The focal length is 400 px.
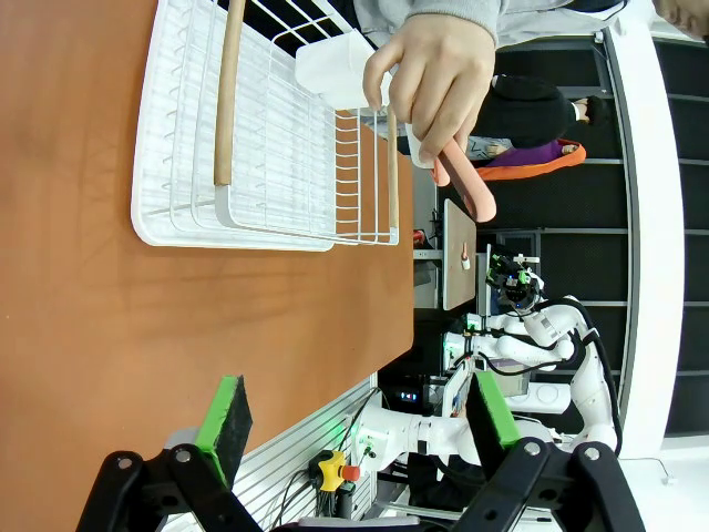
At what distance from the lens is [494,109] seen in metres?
2.208

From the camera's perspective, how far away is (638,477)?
3000 mm

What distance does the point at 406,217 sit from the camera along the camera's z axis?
46.56 inches

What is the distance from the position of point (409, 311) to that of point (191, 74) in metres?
0.936

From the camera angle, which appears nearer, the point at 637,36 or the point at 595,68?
the point at 637,36

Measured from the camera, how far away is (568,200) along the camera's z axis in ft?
13.766

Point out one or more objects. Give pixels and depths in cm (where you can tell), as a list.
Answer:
- brown tabletop (111,334): 33.5 cm
- rack (287,166): 61.3 cm
- roller (466,188)

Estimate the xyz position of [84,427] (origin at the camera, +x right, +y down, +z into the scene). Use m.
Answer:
(-0.249, 0.143, 0.294)

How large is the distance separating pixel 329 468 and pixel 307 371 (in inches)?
12.05

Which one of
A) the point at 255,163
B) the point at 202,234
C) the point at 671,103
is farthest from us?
the point at 671,103

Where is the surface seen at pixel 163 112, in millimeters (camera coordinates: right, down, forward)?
(-210, -177, 387)

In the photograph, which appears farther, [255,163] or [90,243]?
[255,163]

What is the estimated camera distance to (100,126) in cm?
31.4

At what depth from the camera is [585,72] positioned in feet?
13.594

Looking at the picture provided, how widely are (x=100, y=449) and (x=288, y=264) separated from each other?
0.392 meters

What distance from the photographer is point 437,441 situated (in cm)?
99.5

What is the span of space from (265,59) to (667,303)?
4.548 metres

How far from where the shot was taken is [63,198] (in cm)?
28.6
